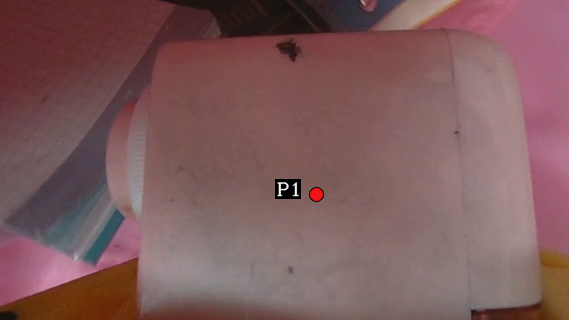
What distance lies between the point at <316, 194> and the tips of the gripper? 3.7 centimeters.
